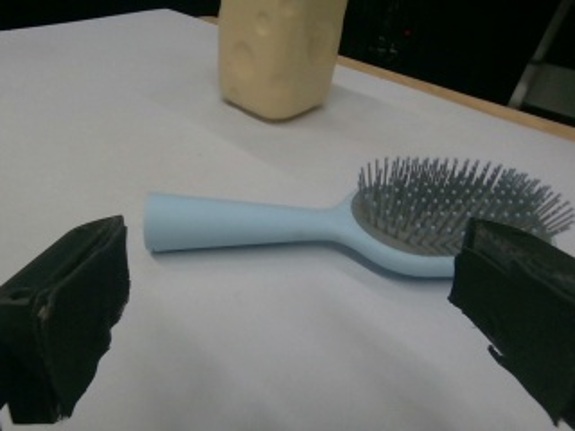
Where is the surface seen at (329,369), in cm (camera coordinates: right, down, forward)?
(1.7, 6.3, 16.3)

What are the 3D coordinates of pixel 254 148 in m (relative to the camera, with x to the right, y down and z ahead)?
(-0.026, -0.052, 0.299)

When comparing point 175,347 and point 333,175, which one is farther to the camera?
point 333,175

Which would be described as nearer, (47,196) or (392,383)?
(392,383)

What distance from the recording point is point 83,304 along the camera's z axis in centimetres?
6.7

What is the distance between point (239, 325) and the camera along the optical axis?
17.3 centimetres

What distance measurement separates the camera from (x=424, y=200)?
210 millimetres

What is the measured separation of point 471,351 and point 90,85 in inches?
14.72

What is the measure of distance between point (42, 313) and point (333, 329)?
0.14 meters

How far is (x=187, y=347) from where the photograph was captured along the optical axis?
0.527 feet

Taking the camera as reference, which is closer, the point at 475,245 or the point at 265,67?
the point at 475,245

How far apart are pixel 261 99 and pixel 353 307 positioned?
200 millimetres

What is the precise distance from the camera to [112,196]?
0.761ft

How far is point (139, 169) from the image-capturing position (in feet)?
0.85

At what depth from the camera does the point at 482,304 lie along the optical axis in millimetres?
87

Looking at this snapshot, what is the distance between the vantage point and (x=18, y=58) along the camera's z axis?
0.40 metres

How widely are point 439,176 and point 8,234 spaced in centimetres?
23.8
